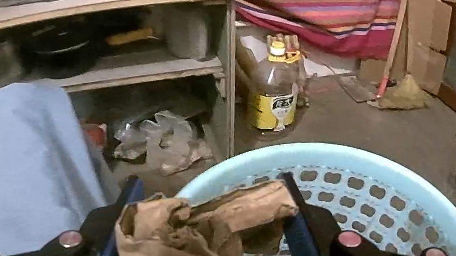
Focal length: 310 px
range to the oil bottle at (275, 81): 99.8 cm
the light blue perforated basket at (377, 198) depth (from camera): 24.9 cm
